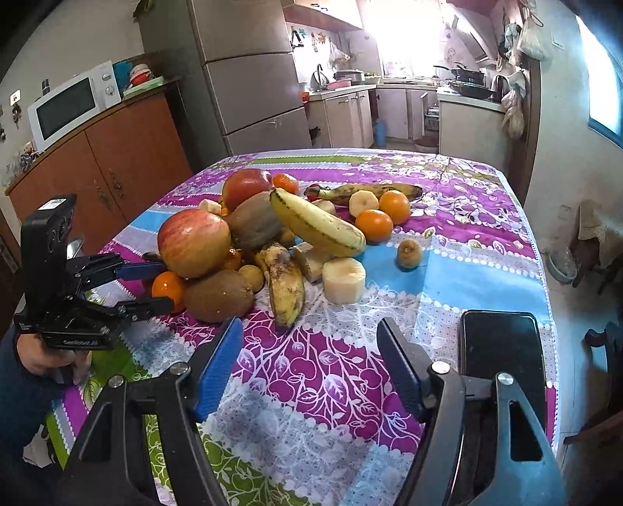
- Distance of the phone @ (500, 346) from the lens (cm)? Round it. Number only.
= 13
- How far is the point at (399, 179) located from the phone @ (500, 346) (cm)? Round it. Number only.
= 30
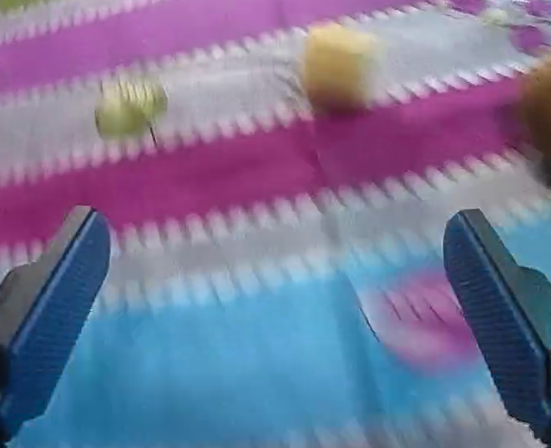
- Distance of the tablecloth @ (194, 361) from the lens (cm)? Round it. Number only.
= 16
- How far is the point at (177, 441) located from the tablecloth @ (194, 361) (cm)? Round it. Number only.
= 3
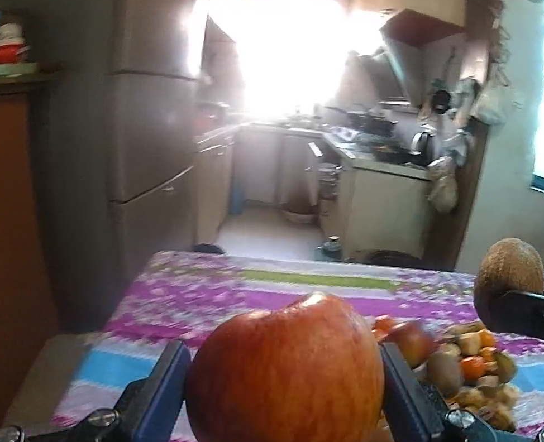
- Distance of the red apple @ (287, 391) from the lens (cm)? Round it. Number only.
= 8
- How far is the red apple @ (287, 391) located from the point at (310, 85) (cm)? Round it. Number only.
= 341
